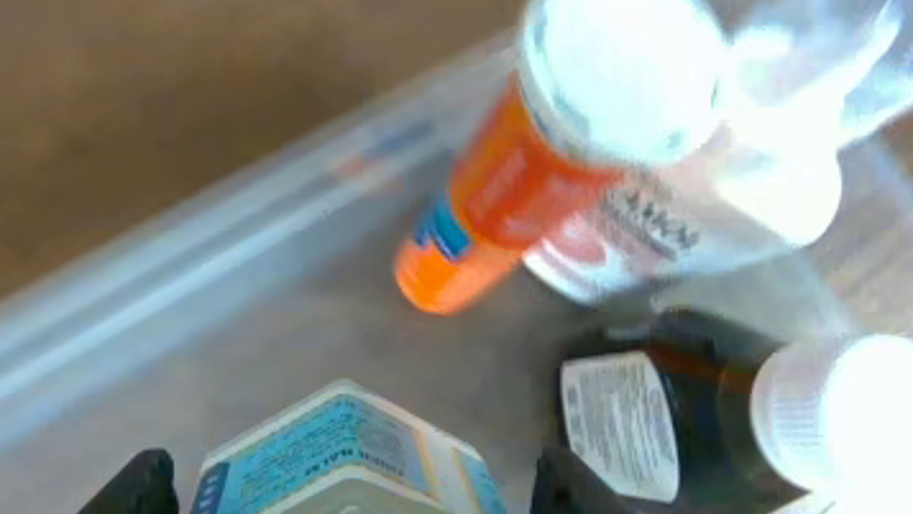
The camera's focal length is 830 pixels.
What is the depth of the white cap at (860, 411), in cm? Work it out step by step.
Physical span: about 2.8 cm
Edge pixels: (860, 338), (860, 494)
Span in the image = 494 - 338 = 156 px
Depth = focal length * physical span / span in the image = 830 * 2.8 / 156 = 14.9 cm
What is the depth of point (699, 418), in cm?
18.2
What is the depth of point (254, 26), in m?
0.276
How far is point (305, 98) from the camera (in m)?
0.271
